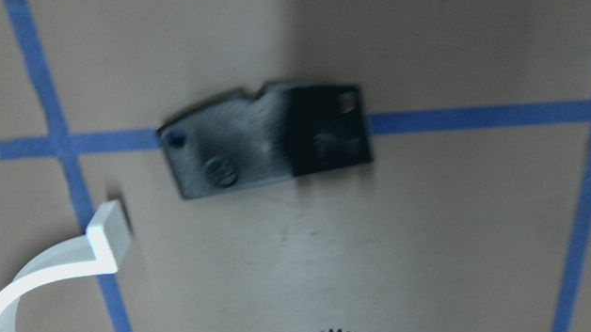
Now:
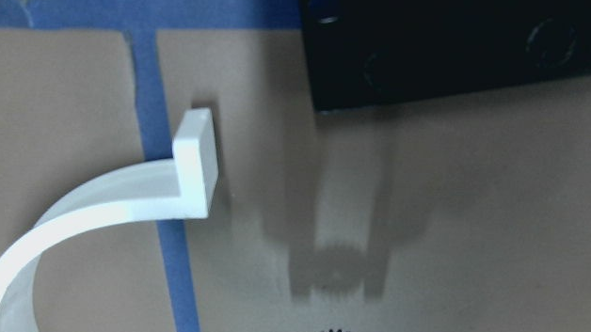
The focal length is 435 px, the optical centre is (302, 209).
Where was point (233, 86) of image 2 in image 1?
[132, 184]
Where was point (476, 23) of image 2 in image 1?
[270, 142]
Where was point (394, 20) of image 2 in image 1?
[219, 144]
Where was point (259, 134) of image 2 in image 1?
[154, 213]
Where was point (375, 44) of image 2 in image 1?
[210, 158]
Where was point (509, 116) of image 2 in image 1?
[318, 190]
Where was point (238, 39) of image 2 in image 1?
[130, 156]
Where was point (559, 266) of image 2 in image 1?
[385, 287]
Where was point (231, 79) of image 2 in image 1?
[130, 180]
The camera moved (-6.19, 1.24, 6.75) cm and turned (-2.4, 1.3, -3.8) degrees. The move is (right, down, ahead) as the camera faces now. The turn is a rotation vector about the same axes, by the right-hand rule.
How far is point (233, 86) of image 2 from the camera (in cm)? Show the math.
In image 1: (132, 184)
Lens distortion: small
Without the rotation = (132, 184) rotated by (2.4, -1.3, 3.8) degrees = (123, 154)
Shift in x = 123 − 233 = -110 px
Pixels from centre = 123 − 302 = -179 px
Depth = (focal length × move right − pixels from centre × move ahead) ÷ shift = (435 × (-6.19) − (-179) × 6.75) ÷ (-110) = (-2692.65 − (-1208.25)) ÷ (-110) = -1484.4 ÷ (-110) = 13.5 cm
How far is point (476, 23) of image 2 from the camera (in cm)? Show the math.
In image 1: (270, 142)
Lens distortion: small
Without the rotation = (270, 142) rotated by (2.4, -1.3, 3.8) degrees = (265, 121)
Shift in x = 265 − 476 = -211 px
Pixels from centre = 265 − 302 = -37 px
Depth = (focal length × move right − pixels from centre × move ahead) ÷ shift = (435 × (-6.19) − (-37) × 6.75) ÷ (-211) = (-2692.65 − (-249.75)) ÷ (-211) = -2442.9 ÷ (-211) = 11.6 cm
